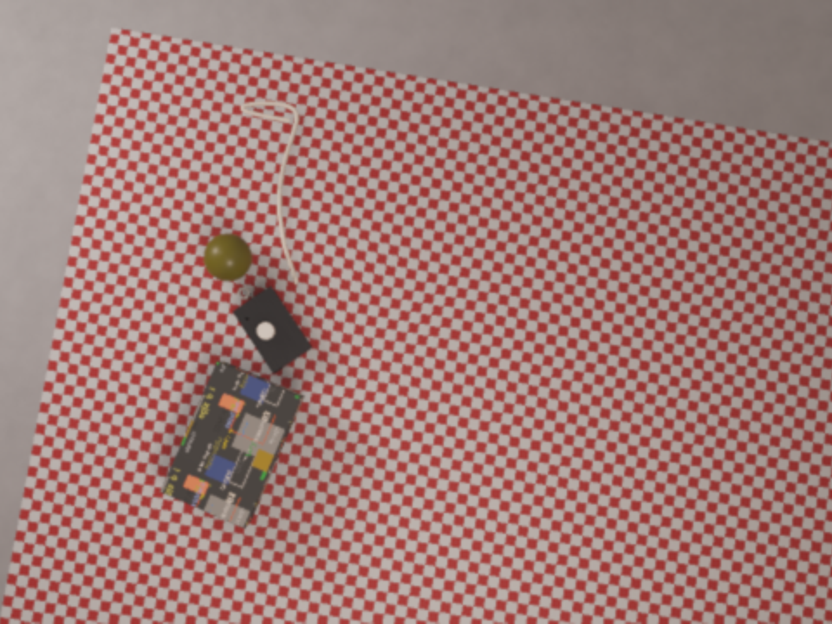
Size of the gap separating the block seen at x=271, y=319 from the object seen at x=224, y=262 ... 32 millimetres
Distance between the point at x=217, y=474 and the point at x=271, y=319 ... 219 millimetres
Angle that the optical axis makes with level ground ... 85 deg
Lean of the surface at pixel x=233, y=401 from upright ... 90 deg
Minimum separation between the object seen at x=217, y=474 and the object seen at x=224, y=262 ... 110 millimetres
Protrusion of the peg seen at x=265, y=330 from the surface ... 17 millimetres
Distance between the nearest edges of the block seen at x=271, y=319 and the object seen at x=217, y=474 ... 12 millimetres
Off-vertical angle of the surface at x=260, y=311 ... 90 deg
